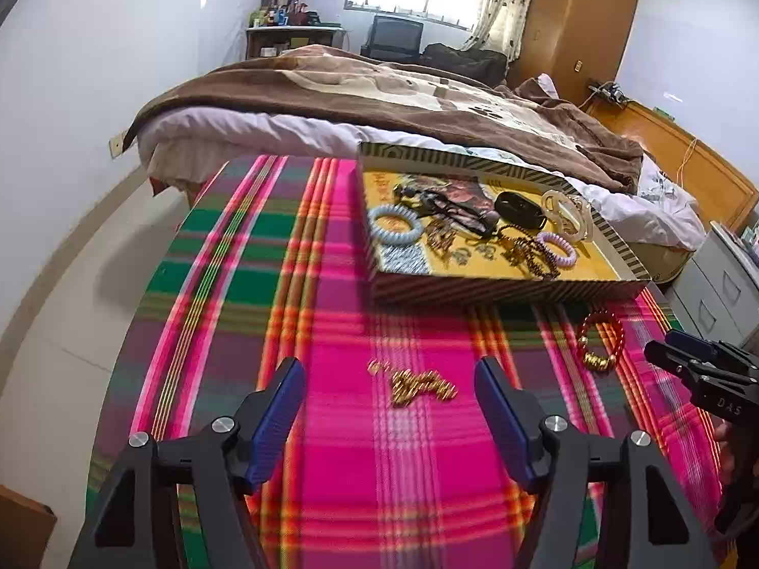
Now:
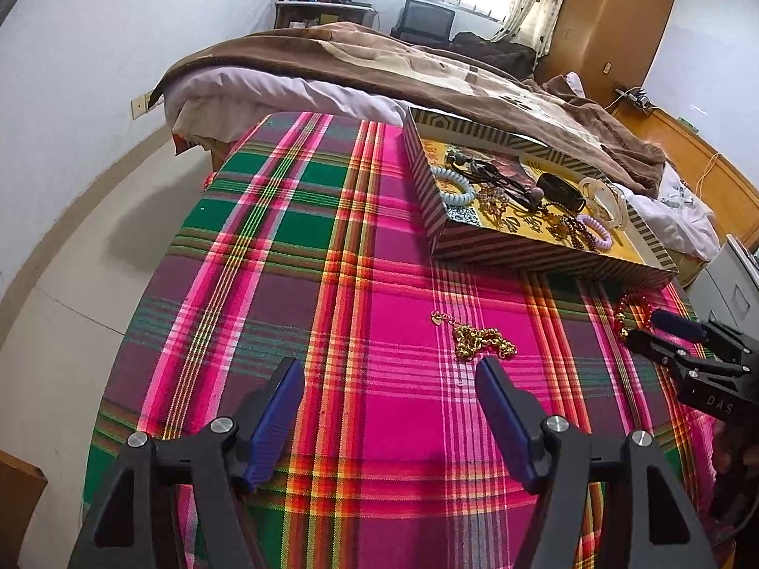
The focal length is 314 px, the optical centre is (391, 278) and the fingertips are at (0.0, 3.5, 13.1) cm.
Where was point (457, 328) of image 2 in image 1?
[394, 375]
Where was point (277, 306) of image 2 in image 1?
[227, 366]
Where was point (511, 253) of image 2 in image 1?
[455, 292]
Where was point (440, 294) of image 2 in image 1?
[379, 341]
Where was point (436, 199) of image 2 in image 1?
[373, 246]
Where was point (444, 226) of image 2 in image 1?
[377, 275]
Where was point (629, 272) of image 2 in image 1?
[591, 290]
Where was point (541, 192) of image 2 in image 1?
[496, 215]
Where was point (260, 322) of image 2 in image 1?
[214, 381]
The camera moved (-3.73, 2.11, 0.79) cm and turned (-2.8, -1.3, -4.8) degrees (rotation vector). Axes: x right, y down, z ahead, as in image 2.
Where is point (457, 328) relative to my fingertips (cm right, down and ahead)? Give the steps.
In image 1: (394, 375)
Lens distortion: small
Corrected for the turn = (394, 375) rotated by (2.8, 1.3, 4.8) degrees = (394, 359)
Disparity in x = 394 - 457 = -63 px
Pixels from centre = 394 - 391 = 3 px
Depth = (focal length * move right - pixels from centre * move ahead) / disparity = (314 * (-3.73) - 3 * 0.79) / (-63) = (-1171.22 - 2.37) / (-63) = -1173.59 / (-63) = 18.6 cm
Right of the camera = (x - centre x) * depth / focal length = (457 - 391) * 18.6 / 314 = 3.9 cm
Down from the camera = (y - centre y) * depth / focal length = (328 - 278) * 18.6 / 314 = 3.0 cm
From the fingertips = (right, down, depth) - fingertips = (3.9, 3.0, 18.6) - (0.0, 3.5, 13.1) = (3.9, -0.5, 5.5) cm
Between the fingers? no
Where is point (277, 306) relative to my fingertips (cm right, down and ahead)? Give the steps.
In image 1: (227, 366)
Lens distortion: too large to triangulate
Estimated depth ~ 16.2 cm
Right of the camera ~ -6.2 cm
Down from the camera ~ 1.5 cm
From the fingertips = (right, down, depth) - fingertips = (-6.2, 1.5, 16.2) - (0.0, 3.5, 13.1) = (-6.2, -2.0, 3.1) cm
Between the fingers? no
